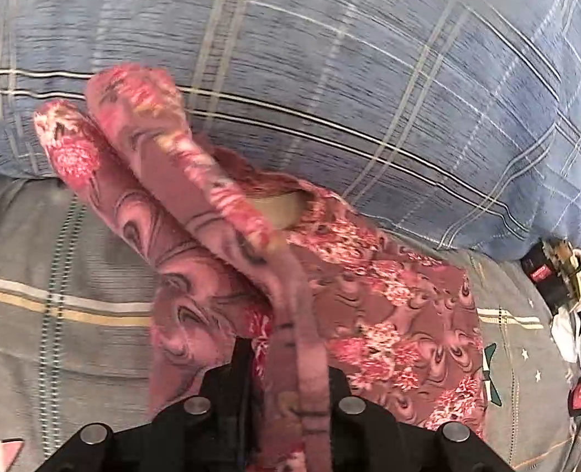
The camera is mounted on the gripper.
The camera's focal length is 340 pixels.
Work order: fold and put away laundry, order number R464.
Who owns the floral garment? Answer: I can't tell who owns it from the photo.
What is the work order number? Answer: The work order number is R464.
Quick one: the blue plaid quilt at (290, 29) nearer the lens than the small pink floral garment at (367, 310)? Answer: Yes.
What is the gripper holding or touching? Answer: A pink floral garment.
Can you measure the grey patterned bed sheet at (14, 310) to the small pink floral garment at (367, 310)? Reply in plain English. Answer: Around 0.250 metres.
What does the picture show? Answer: A black gripper is over a pink floral garment lying on a grey patterned sheet, with a blue plaid fabric behind it.
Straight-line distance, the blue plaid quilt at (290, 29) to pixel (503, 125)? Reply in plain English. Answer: My estimate is 0.209 metres.
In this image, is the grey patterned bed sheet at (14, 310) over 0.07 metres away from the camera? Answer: Yes.
